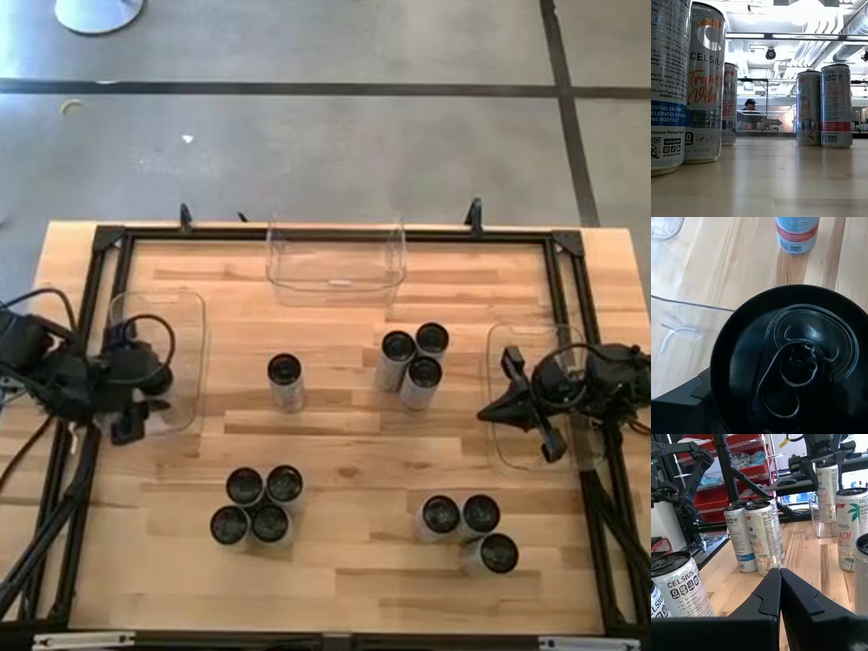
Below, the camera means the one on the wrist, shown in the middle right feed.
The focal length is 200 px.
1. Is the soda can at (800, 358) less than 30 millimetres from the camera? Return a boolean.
False
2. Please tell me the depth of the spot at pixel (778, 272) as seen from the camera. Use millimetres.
279 millimetres.
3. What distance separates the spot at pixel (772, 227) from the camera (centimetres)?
29.9 centimetres.
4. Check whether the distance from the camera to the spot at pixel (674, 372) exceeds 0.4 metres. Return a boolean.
False
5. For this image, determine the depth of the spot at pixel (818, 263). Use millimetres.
273 millimetres.
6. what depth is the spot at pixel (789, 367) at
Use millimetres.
66 millimetres.
